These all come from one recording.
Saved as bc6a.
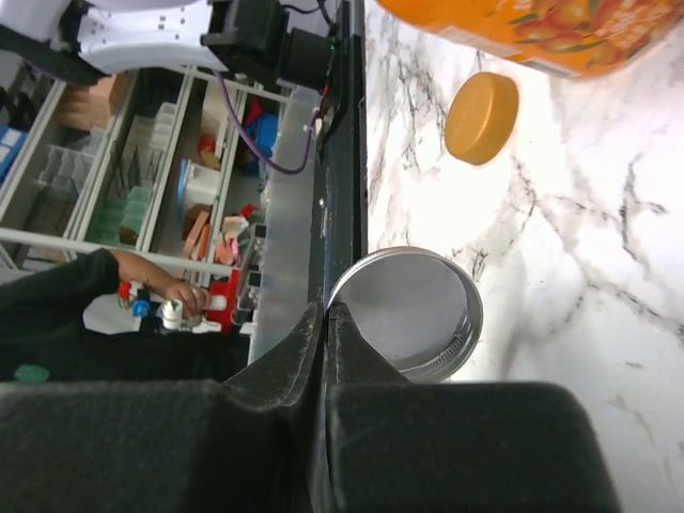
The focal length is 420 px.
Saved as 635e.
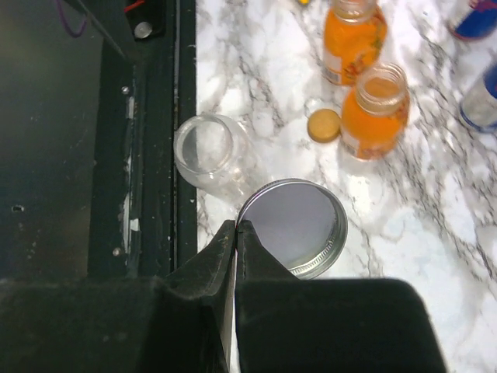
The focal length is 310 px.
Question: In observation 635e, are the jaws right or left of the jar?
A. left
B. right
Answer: A.

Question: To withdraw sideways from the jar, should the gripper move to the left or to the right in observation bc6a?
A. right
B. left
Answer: B.

